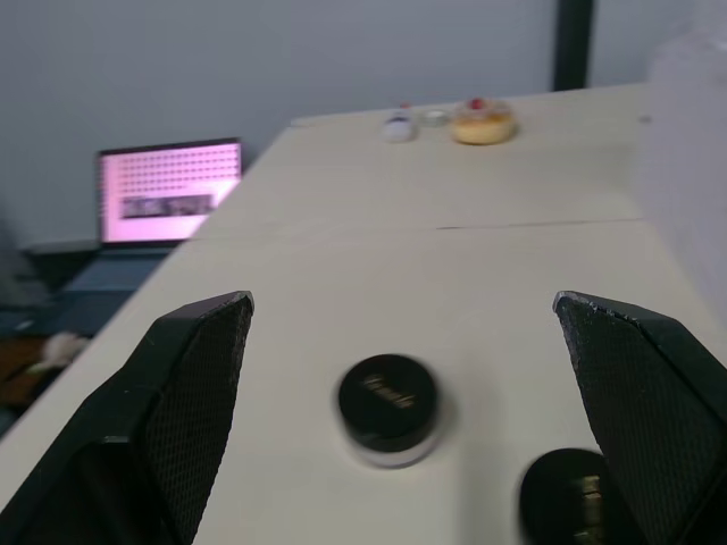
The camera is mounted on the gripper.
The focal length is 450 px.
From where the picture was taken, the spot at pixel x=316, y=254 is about 15 inches away.
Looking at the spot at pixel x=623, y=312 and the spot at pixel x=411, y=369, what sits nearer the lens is the spot at pixel x=623, y=312.
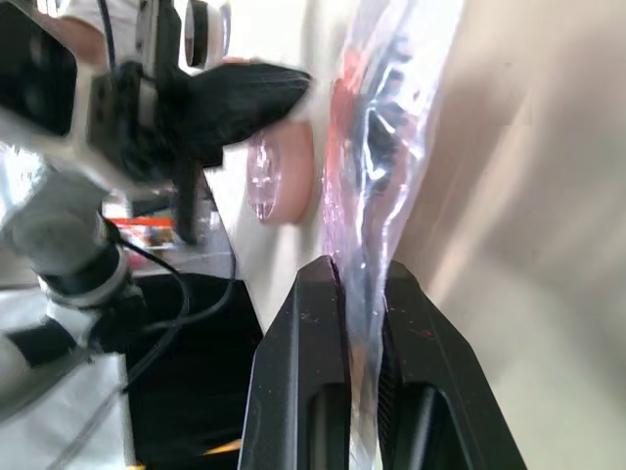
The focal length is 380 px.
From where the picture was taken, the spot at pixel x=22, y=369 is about 12 inches away.
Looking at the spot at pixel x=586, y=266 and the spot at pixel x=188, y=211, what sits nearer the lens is the spot at pixel x=586, y=266.
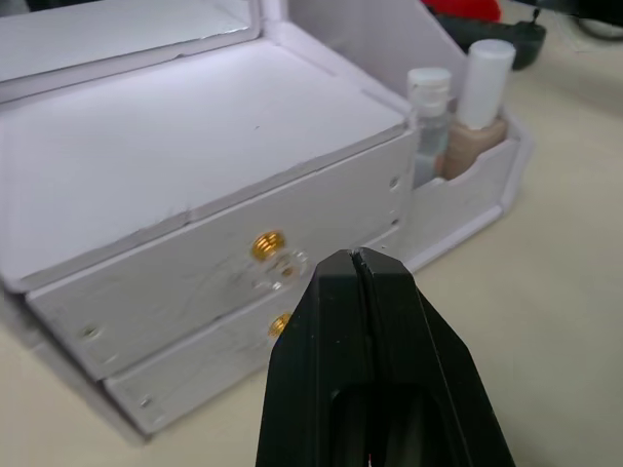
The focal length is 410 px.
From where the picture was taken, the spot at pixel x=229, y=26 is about 9 inches away.
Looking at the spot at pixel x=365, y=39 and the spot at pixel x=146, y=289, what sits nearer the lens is the spot at pixel x=146, y=289.
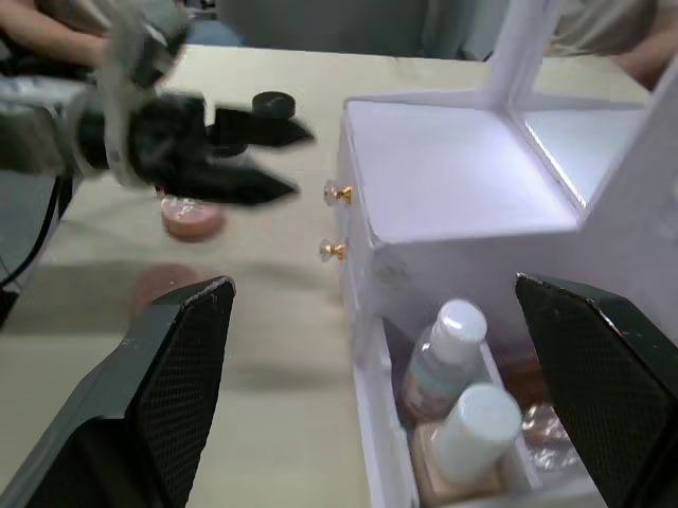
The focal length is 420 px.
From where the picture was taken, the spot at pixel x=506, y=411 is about 6 inches away.
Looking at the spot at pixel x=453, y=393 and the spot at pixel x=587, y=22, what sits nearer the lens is the spot at pixel x=453, y=393.
